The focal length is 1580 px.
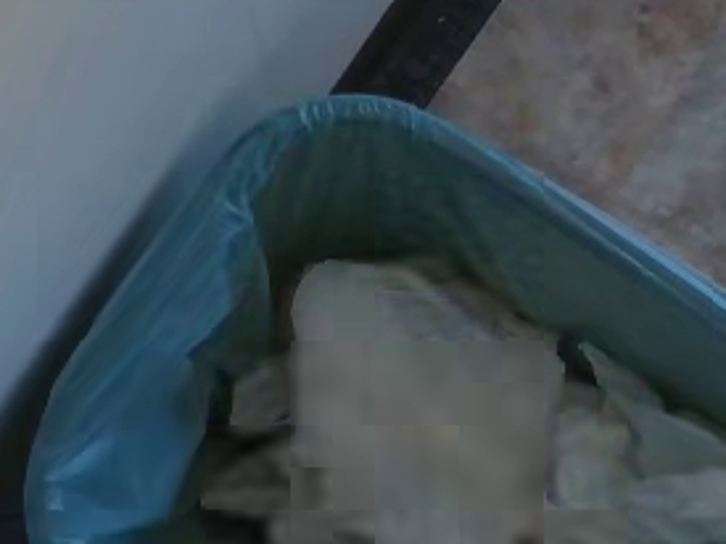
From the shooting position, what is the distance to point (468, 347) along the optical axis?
2.655ft

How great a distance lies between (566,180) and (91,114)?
20.60 inches

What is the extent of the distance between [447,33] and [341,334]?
0.280 metres

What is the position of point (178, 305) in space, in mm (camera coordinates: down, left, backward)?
(14, 79, -673)

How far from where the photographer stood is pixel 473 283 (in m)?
0.810

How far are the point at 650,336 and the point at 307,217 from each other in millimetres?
168

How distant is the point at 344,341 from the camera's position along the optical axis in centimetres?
80.8

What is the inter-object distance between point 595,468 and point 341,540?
0.143m

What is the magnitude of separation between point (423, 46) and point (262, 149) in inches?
14.34

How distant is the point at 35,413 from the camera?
712 millimetres

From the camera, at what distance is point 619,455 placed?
81.1 centimetres

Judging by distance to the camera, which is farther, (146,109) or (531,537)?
(531,537)

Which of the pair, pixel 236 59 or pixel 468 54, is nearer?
pixel 236 59

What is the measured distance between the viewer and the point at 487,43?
40.17 inches

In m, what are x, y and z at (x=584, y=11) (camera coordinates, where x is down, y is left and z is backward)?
(-0.167, -0.142, -1.024)

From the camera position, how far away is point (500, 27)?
40.22 inches

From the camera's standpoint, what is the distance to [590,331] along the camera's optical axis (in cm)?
78.9

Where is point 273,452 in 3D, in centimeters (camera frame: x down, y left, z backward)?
(9.8, 4.9, -86.8)

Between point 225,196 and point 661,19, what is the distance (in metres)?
0.458

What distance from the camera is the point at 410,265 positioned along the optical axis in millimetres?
809
